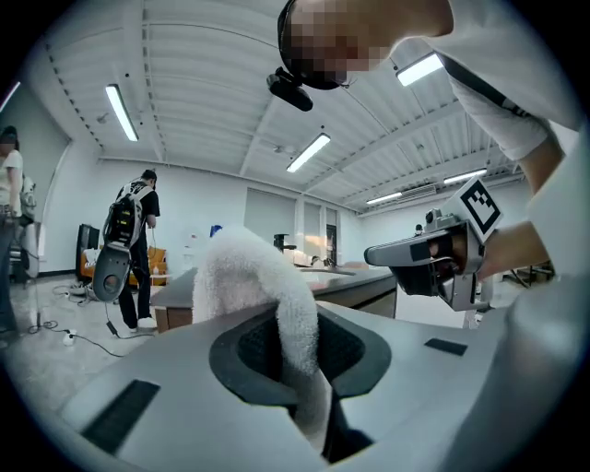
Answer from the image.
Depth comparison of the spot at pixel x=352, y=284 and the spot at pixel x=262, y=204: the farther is the spot at pixel x=262, y=204.
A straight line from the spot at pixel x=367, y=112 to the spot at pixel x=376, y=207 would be 4.2 m long.
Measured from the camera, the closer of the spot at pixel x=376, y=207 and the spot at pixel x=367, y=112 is the spot at pixel x=367, y=112.
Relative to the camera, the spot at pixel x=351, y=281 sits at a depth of 0.4 m.
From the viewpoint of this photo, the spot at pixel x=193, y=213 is 2.6 m away.
